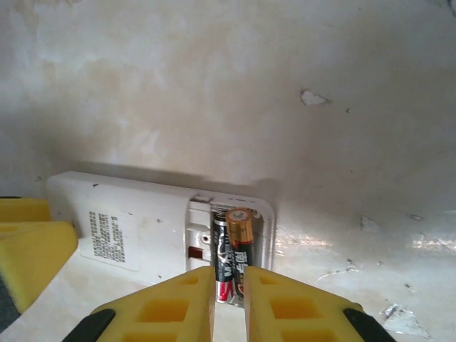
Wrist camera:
Tell me how far it is between the spot at column 432, row 298 and the white slab at column 129, row 213. Answer in millimetres.
Answer: Around 132 mm.
I wonder if the spot at column 264, row 161 is further away from the camera than the spot at column 425, row 175. Answer yes or no.
Answer: yes
How far is the spot at column 302, row 184 away from the spot at column 138, row 15 (millimetres)?
Answer: Roughly 108 mm.
How far away does the white slab at column 129, row 213 sit from the point where this was shot (millimetres)?
Answer: The depth is 135 mm.
Given the spot at column 138, row 15 and the spot at column 432, row 298, return the one farther from the camera.
Answer: That's the spot at column 138, row 15.
Out of the spot at column 61, row 142 and the spot at column 302, row 184, which one is the farther away?
Answer: The spot at column 61, row 142 is more distant.
